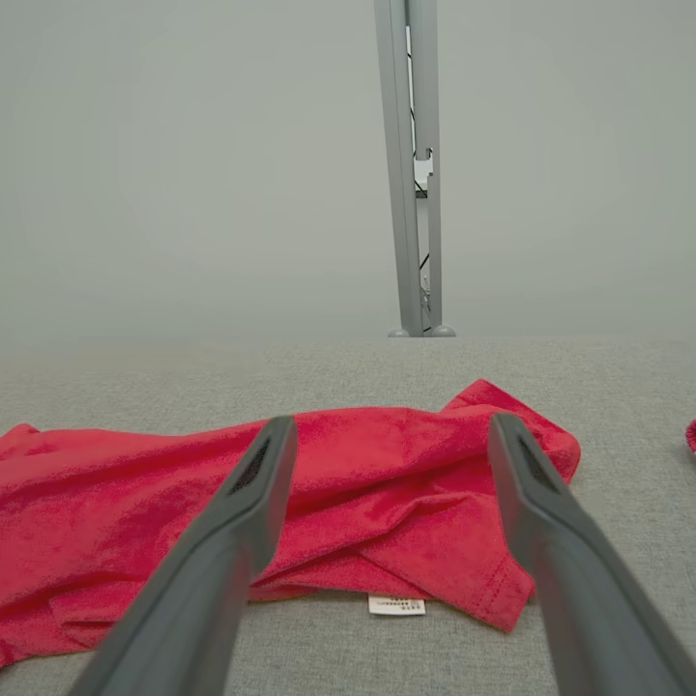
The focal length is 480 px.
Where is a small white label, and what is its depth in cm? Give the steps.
Position in the image: (397, 604)
Opposite edges: (368, 604), (425, 609)
Apparent size = √((425 − 368)² + (609 − 604)²) = 57 px
True size ≈ 2.6 cm
Distance = focal length × true size ÷ apparent size = 480 × 2.6 ÷ 57 = 21.9 cm
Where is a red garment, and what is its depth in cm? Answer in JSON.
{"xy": [155, 522], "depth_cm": 22.7}
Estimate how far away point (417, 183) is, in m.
0.667
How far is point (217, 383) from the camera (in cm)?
40.8
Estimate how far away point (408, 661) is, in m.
0.199
